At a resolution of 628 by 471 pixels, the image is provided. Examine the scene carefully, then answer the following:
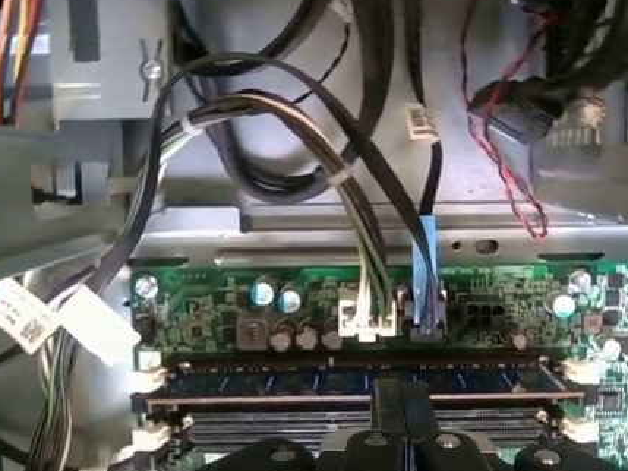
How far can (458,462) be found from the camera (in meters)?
0.102

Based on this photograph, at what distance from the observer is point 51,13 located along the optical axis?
162 millimetres

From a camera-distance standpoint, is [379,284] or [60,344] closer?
[379,284]

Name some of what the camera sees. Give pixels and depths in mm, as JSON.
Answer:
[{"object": "ram", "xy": [273, 376], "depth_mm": 199}]

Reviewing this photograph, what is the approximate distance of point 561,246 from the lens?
211 mm

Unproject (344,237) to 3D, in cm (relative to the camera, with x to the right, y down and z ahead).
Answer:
(1.2, 0.1, 21.6)

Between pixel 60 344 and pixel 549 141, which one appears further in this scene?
pixel 60 344

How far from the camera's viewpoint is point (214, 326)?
21.4cm

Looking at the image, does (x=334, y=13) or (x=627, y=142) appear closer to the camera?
(x=627, y=142)

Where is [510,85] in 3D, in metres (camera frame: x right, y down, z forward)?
(0.056, -0.043, 0.160)

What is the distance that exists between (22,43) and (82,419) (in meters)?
0.139

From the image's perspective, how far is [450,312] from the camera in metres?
0.207

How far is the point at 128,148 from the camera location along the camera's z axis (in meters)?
0.214

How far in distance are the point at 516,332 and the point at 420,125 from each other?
0.081m

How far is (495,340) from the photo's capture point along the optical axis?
20.7 centimetres

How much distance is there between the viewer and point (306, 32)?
0.178 metres

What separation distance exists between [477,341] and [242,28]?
144 mm

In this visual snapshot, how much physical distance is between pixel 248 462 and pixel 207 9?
16.7 centimetres
